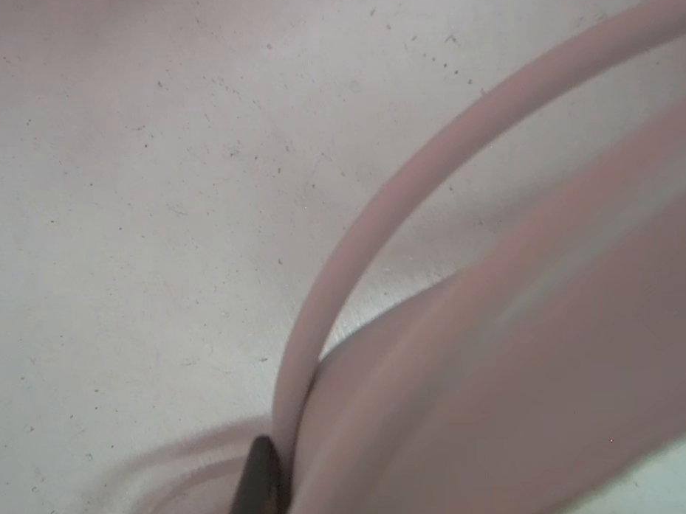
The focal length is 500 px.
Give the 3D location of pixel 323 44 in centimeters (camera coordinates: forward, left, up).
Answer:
(15.1, 0.7, 6.4)

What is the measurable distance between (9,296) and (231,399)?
9.9 cm

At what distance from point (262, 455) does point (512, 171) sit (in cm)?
11.9

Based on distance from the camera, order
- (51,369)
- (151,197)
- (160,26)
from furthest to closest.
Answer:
(51,369), (151,197), (160,26)

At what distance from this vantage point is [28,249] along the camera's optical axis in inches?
7.19

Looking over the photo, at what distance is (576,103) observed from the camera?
0.159 metres

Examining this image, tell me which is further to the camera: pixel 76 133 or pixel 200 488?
pixel 200 488

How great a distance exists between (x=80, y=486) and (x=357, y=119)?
201 millimetres

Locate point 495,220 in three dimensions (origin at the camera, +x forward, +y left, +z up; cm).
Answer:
(17.4, -5.0, 1.3)

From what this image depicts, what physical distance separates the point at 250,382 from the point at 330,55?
12.3 centimetres

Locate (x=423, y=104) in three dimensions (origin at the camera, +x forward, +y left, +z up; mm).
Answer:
(159, -25, 46)

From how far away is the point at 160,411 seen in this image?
212mm

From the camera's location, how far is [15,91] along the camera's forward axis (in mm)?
158

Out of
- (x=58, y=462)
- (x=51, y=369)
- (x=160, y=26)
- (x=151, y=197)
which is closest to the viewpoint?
(x=160, y=26)

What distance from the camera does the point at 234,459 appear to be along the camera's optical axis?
22.0 cm

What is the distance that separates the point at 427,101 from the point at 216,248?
0.291 feet

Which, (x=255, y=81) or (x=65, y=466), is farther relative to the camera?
(x=65, y=466)

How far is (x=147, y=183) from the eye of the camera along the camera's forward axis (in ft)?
0.561

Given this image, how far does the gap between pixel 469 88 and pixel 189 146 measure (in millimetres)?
94

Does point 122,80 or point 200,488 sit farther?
point 200,488

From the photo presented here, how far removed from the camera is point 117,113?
0.161 m

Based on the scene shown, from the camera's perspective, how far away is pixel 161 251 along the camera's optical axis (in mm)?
182

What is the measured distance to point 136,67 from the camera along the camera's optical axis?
155 mm
